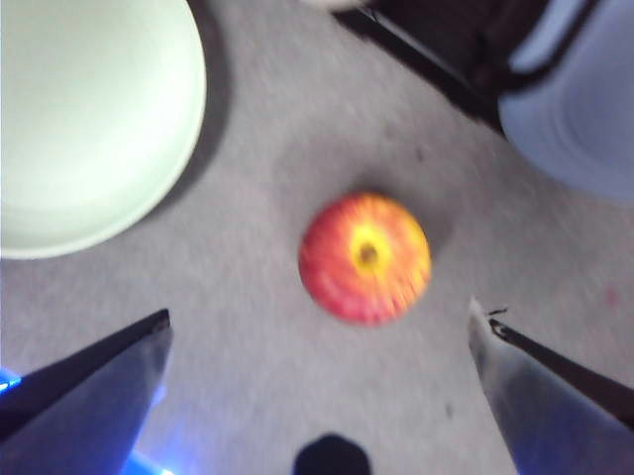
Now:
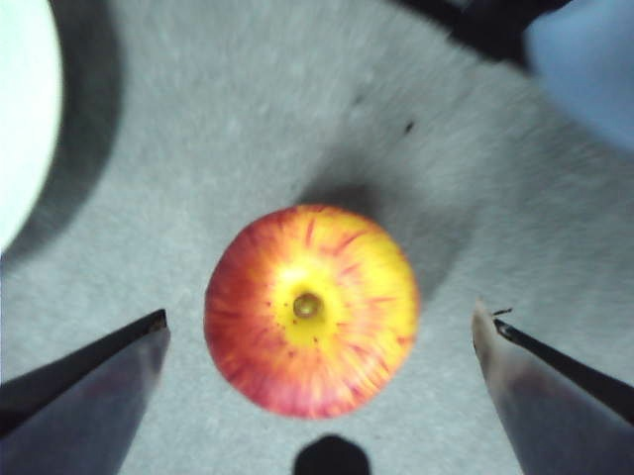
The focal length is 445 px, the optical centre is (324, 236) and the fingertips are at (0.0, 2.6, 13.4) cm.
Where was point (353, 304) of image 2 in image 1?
[397, 253]
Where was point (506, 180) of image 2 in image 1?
[478, 196]
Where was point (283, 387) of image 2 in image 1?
[354, 300]
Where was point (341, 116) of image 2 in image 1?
[377, 144]
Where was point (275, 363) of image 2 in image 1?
[350, 286]
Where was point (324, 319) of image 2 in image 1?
[378, 262]
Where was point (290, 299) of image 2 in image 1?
[360, 249]
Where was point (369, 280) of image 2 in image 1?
[407, 241]
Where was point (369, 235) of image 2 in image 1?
[407, 216]
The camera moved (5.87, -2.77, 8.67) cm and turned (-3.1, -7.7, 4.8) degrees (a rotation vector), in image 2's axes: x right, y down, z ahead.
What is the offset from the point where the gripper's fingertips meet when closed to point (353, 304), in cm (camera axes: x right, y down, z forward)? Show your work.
In image 1: (397, 253)
Lens distortion: small
With the camera's turn undone = (397, 253) rotated by (3.1, 7.7, -4.8) degrees = (460, 220)
Parallax in x = 460 - 353 = 107 px
Pixels from centre = 460 - 324 = 136 px
Depth = (focal length * move right - pixels from centre * move ahead) / parallax = (445 * 5.87 - 136 * 8.67) / 107 = (2612.15 - 1179.12) / 107 = 1433.03 / 107 = 13.4 cm
Right of the camera = (x - centre x) * depth / focal length = (353 - 324) * 13.4 / 445 = 0.9 cm
Down from the camera = (y - centre y) * depth / focal length = (304 - 236) * 13.4 / 445 = 2.0 cm
From the fingertips = (right, down, depth) - fingertips = (0.9, 2.0, 13.4) - (0.0, 2.6, 13.4) = (0.9, -0.6, 0.0) cm
Between the fingers? yes
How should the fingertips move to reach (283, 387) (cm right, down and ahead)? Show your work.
In image 1: (354, 300)
Lens distortion: small
With the camera's turn undone = (354, 300) rotated by (3.1, 7.7, -4.8) degrees = (419, 271)
Parallax in x = 419 - 283 = 136 px
Pixels from centre = 419 - 324 = 95 px
Depth = (focal length * move right - pixels from centre * move ahead) / parallax = (445 * 5.87 - 95 * 8.67) / 136 = (2612.15 - 823.65) / 136 = 1788.5 / 136 = 13.2 cm
Right of the camera = (x - centre x) * depth / focal length = (283 - 324) * 13.2 / 445 = -1.2 cm
Down from the camera = (y - centre y) * depth / focal length = (387 - 236) * 13.2 / 445 = 4.5 cm
From the fingertips = (right, down, depth) - fingertips = (-1.2, 4.5, 13.2) - (0.0, 2.6, 13.4) = (-1.2, 1.9, -0.2) cm
Between the fingers? maybe
